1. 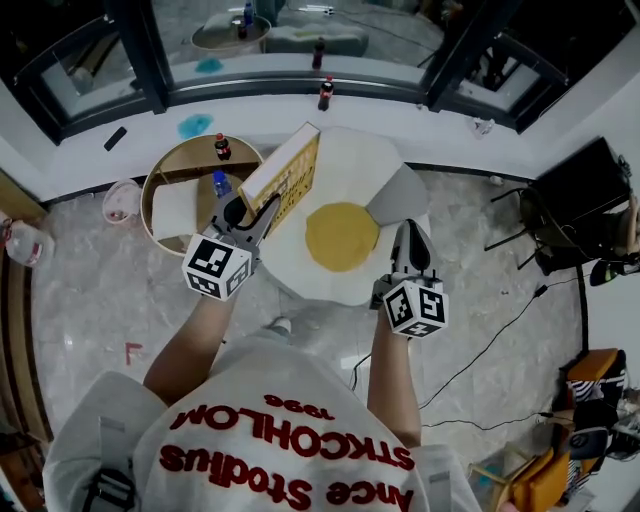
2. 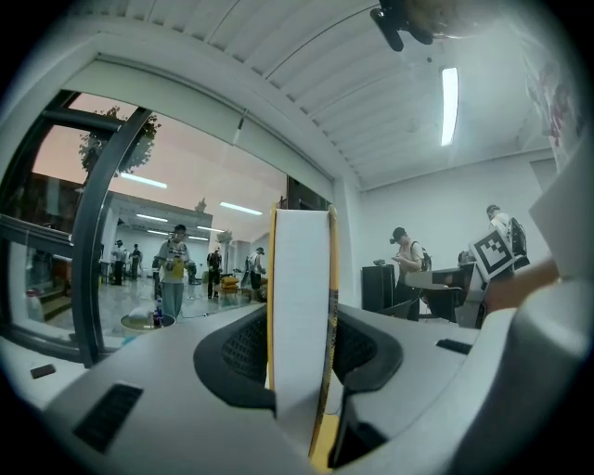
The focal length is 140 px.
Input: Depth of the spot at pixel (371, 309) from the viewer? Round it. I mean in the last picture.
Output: Somewhere near 209 cm.
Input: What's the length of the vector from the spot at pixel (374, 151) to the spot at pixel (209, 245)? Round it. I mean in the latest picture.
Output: Looks like 284 cm.
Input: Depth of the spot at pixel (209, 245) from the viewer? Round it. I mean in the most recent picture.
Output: Close to 100 cm.
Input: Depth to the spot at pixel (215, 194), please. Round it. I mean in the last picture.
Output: 108 cm.
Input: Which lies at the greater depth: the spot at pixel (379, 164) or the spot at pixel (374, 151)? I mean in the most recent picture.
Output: The more distant is the spot at pixel (379, 164).
